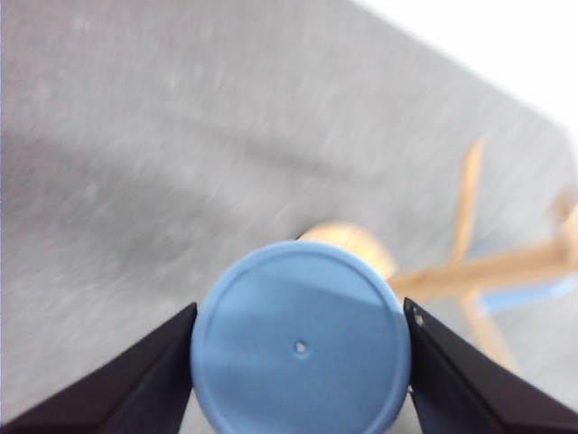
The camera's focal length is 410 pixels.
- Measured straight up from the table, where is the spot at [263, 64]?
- It's 0.0cm up.
